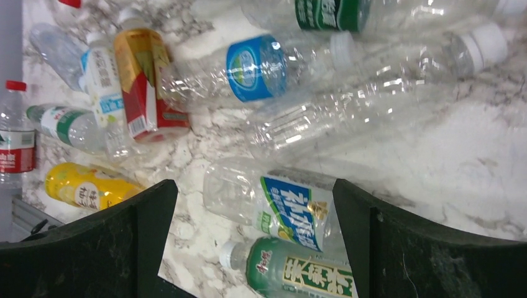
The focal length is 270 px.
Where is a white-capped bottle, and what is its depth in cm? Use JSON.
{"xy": [277, 200], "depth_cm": 24.4}
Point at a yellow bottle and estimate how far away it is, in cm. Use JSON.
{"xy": [79, 185], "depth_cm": 40.9}
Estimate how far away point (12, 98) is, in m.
0.559
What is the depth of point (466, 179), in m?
0.230
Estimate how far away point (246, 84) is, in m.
0.264
